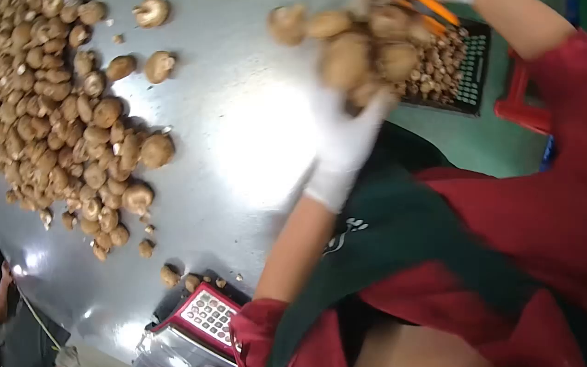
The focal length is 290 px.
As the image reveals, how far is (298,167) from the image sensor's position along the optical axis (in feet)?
1.317

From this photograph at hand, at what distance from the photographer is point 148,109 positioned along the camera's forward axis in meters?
0.390

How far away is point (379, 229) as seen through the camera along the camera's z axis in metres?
0.279

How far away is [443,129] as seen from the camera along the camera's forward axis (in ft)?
3.871

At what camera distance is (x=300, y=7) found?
280 millimetres

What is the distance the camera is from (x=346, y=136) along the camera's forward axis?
0.976 ft

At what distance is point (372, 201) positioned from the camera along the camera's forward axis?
314 mm

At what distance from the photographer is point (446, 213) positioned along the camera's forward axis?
20.2 centimetres

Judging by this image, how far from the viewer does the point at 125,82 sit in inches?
14.94

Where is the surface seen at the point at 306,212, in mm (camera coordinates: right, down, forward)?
(14, 33, 326)

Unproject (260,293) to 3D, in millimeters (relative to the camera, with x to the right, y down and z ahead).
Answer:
(-41, 134, 328)
